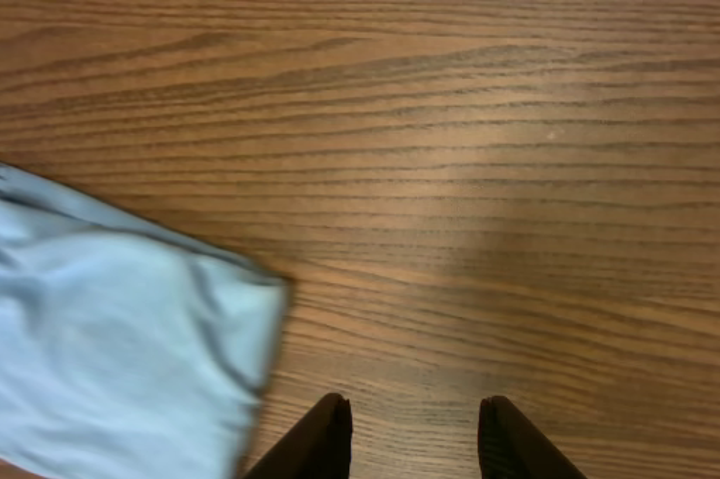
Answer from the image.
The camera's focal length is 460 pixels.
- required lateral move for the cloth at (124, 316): left
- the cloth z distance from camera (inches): 11.0
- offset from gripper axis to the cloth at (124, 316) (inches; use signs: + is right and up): [-7.0, -3.2]
